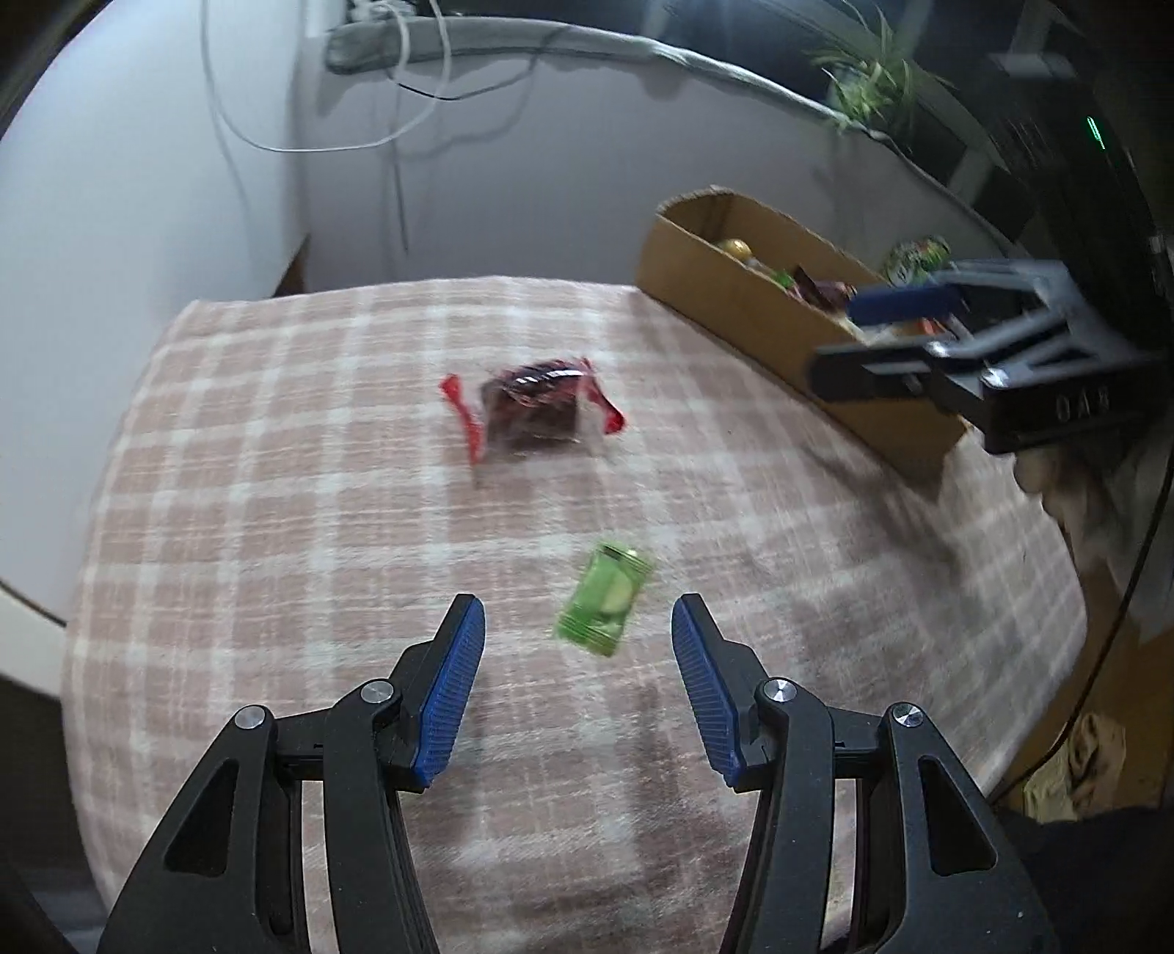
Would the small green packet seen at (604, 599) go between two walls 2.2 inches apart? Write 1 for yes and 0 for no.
1
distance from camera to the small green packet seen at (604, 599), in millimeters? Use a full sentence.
The small green packet seen at (604, 599) is at a depth of 174 millimeters.
